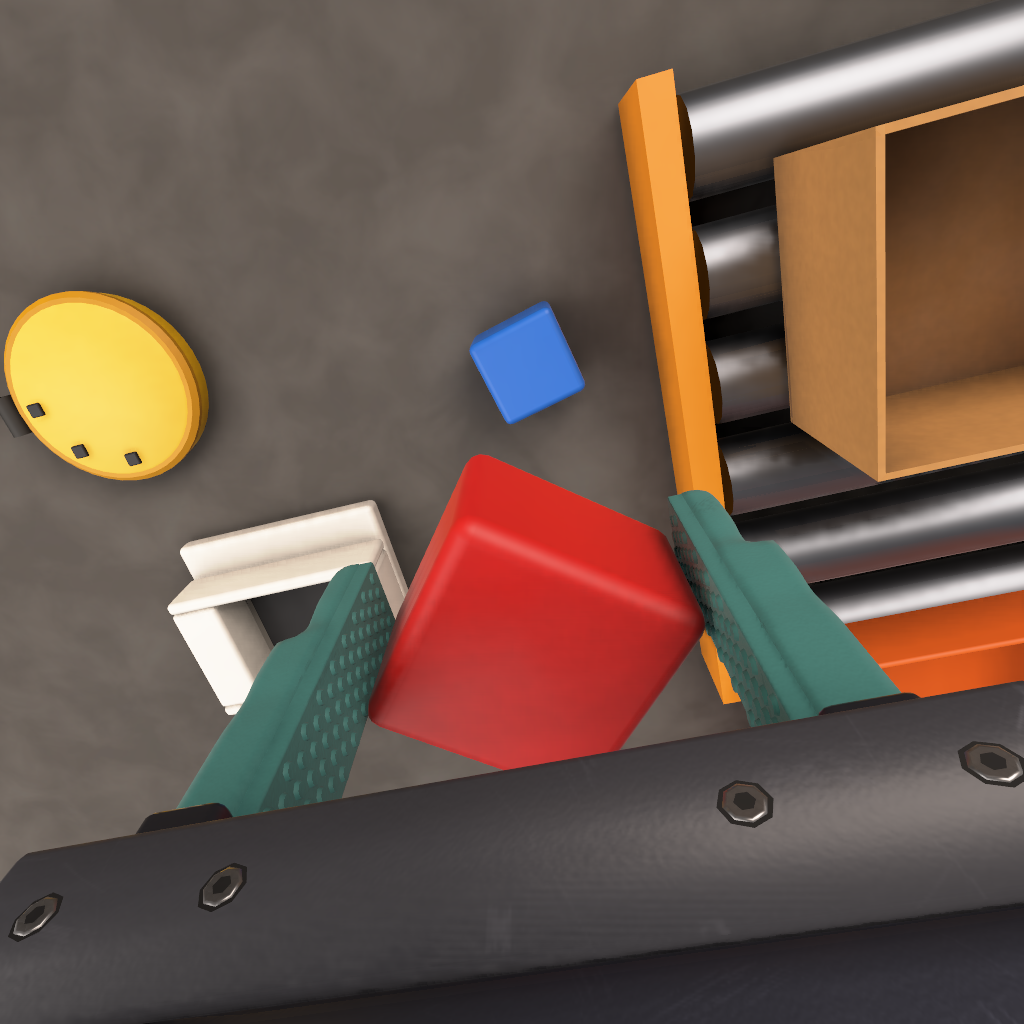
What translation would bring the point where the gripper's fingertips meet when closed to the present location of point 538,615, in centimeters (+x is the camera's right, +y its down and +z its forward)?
(0.2, 0.6, -4.1)

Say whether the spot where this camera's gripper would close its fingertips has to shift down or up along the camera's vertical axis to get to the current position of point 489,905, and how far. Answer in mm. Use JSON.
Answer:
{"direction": "down", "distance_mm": 20}

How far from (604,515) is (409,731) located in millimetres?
61

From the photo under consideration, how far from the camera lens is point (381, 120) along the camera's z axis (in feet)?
1.056

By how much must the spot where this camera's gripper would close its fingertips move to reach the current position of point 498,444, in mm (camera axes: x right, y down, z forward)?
(-12, -57, 242)

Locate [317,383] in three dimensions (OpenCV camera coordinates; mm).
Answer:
(-121, -80, 380)

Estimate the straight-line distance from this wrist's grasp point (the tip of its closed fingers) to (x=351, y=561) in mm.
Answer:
253

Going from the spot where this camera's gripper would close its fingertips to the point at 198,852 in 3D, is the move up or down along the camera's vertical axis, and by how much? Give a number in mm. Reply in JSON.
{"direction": "down", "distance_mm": 23}

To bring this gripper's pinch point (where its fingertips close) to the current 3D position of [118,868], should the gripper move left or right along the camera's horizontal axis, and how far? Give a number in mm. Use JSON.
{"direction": "left", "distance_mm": 45}

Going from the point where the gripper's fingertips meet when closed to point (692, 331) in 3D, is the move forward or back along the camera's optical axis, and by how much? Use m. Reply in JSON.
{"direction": "forward", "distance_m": 0.159}

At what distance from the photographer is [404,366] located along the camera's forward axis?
1.230 feet

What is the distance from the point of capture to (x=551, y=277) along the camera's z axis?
1.156ft

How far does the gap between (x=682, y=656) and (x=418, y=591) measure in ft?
0.169

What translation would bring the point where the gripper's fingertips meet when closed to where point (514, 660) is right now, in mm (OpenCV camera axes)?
(-3, 15, -37)

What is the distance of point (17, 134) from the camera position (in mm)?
327

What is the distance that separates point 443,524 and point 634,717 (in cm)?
5.4

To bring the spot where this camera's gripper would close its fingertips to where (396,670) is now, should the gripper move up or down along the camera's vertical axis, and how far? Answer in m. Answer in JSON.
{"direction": "down", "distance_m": 0.018}

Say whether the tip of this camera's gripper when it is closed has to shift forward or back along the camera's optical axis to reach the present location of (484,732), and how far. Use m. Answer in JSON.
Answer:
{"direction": "back", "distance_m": 0.029}

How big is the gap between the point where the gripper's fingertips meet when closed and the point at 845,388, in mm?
192

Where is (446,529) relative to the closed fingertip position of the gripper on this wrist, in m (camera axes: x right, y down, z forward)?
(-0.015, -0.010, -0.039)
